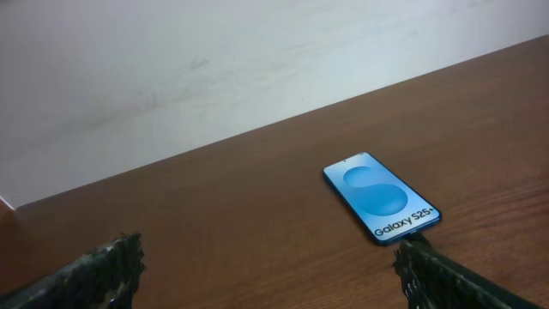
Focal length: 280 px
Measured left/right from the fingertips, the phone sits 0.134 metres to the right.
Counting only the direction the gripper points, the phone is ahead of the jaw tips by 0.177 metres.
